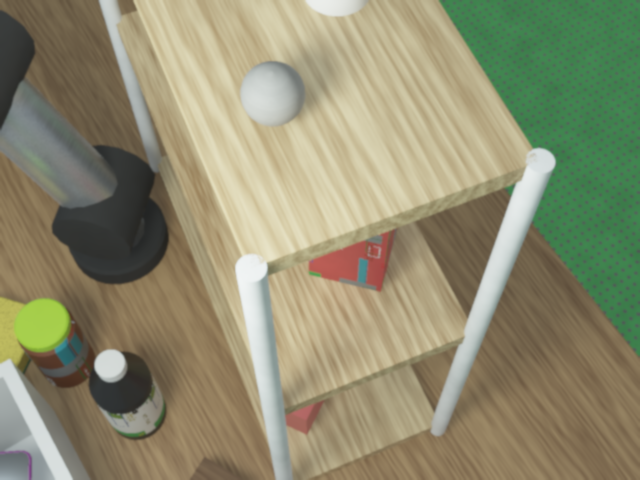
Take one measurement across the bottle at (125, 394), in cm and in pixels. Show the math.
True span ≈ 6.1 cm
Opposite edges: (102, 410), (152, 377)
Span in pixels = sqrt((152 - 102)^2 + (410 - 377)^2) = 60 px
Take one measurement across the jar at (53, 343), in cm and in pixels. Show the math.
True span ≈ 6.0 cm
Opposite edges: (31, 358), (78, 327)
Span in pixels = sqrt((78 - 31)^2 + (358 - 327)^2) = 56 px
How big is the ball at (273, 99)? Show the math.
True span ≈ 3.9 cm
Opposite edges: (273, 61), (273, 126)
Span in pixels = 126 - 61 = 65 px
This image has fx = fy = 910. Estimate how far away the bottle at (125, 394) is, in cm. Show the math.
Distance = focal length * true span / span in pixels = 910 * 6.1 / 60 = 92.5 cm
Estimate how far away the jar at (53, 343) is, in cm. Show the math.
Distance = focal length * true span / span in pixels = 910 * 6.0 / 56 = 97.5 cm
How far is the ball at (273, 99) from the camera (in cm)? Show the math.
Distance = focal length * true span / span in pixels = 910 * 3.9 / 65 = 54.6 cm
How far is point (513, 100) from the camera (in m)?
2.12
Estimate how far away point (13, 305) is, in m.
1.09
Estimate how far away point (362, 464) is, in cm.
103.4
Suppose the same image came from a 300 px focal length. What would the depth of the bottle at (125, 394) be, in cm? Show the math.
Distance = focal length * true span / span in pixels = 300 * 6.1 / 60 = 30.5 cm
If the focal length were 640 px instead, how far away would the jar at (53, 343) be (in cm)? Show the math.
Distance = focal length * true span / span in pixels = 640 * 6.0 / 56 = 68.6 cm
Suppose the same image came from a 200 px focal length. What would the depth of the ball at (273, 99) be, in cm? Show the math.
Distance = focal length * true span / span in pixels = 200 * 3.9 / 65 = 12.0 cm
